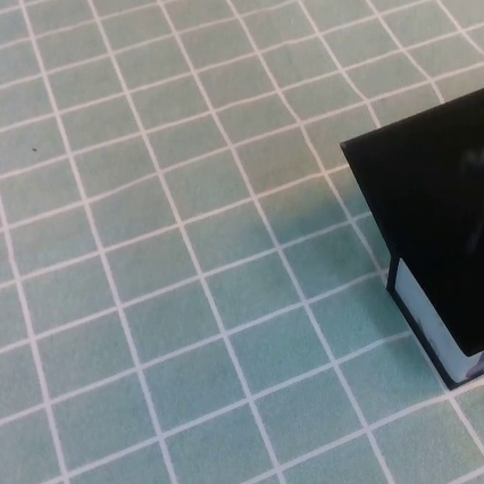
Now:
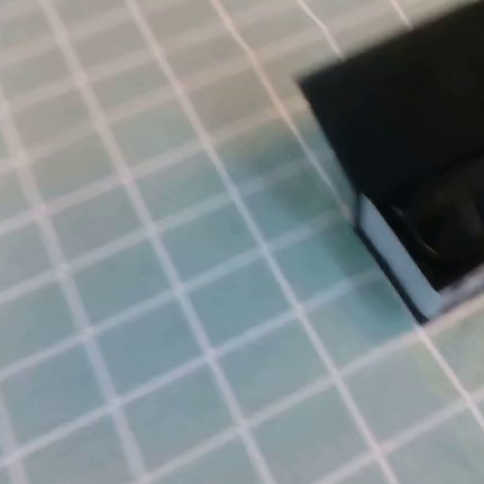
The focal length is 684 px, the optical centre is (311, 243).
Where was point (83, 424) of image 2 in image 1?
[131, 453]
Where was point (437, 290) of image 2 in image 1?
[466, 353]
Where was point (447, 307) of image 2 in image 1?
[473, 373]
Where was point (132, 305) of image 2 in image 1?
[182, 345]
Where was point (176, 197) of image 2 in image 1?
[228, 247]
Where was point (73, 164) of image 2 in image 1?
[136, 210]
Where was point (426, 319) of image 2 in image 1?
[453, 382]
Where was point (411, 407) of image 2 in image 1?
[435, 462]
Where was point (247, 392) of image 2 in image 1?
[282, 435]
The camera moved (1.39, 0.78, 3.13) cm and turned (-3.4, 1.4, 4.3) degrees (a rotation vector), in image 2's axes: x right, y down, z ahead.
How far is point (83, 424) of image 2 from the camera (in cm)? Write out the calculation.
In image 1: (131, 453)
Lens distortion: small
Without the rotation = (131, 453) rotated by (3.4, -1.4, -4.3) degrees = (131, 424)
Disparity in x = 131 - 83 = 48 px
Pixels from centre = 131 - 311 = -180 px
Depth = (focal length · move right - pixels from centre · move ahead) / disparity = (684 · 1.39 - (-180) · 3.13) / 48 = (950.76 - (-563.4)) / 48 = 1514.16 / 48 = 31.5 cm
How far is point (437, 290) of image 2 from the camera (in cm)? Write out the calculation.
In image 1: (466, 353)
Lens distortion: small
Without the rotation = (466, 353) rotated by (3.4, -1.4, -4.3) degrees = (454, 300)
Disparity in x = 454 - 437 = 17 px
Pixels from centre = 454 - 311 = 143 px
Depth = (focal length · move right - pixels from centre · move ahead) / disparity = (684 · 1.39 - 143 · 3.13) / 17 = (950.76 - 447.59) / 17 = 503.17 / 17 = 29.6 cm
